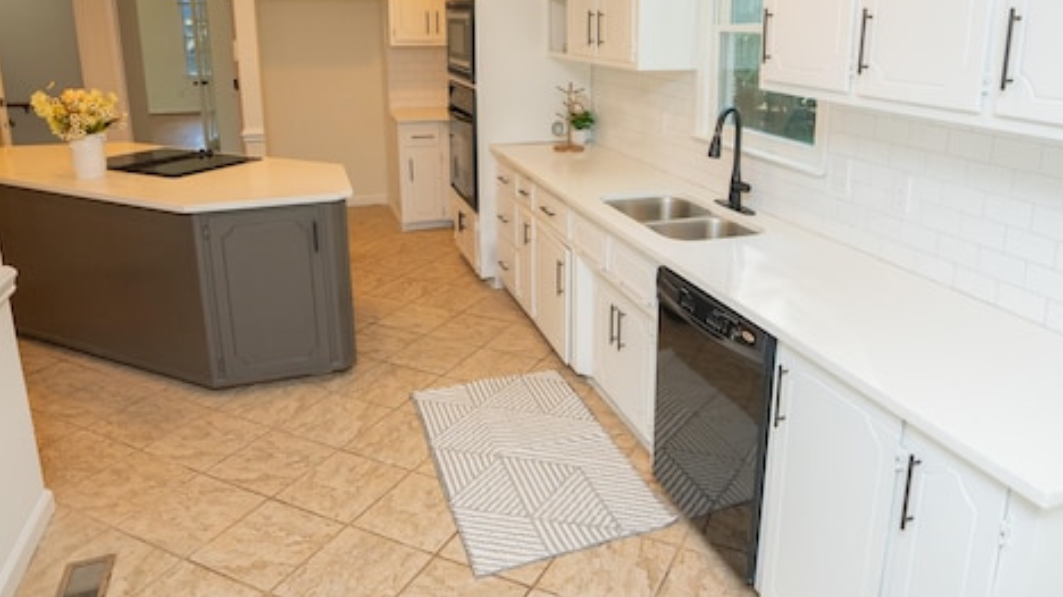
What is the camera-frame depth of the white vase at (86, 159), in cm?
364.0
